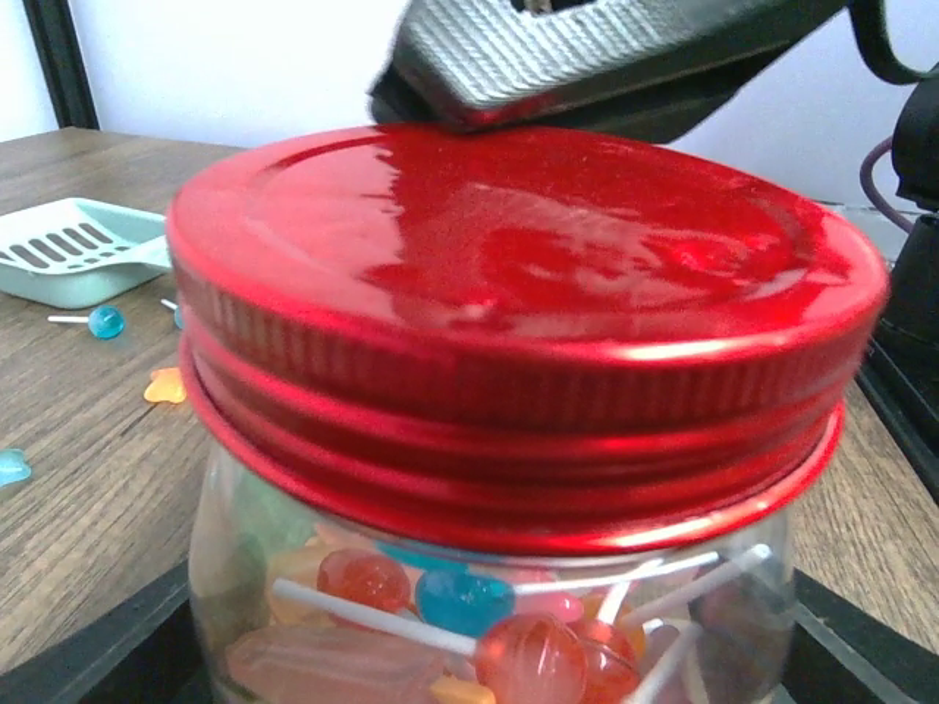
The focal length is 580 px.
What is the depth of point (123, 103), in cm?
66.1
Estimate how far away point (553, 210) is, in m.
0.06
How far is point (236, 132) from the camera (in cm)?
64.9
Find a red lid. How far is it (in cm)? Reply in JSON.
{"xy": [523, 341], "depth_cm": 3.9}
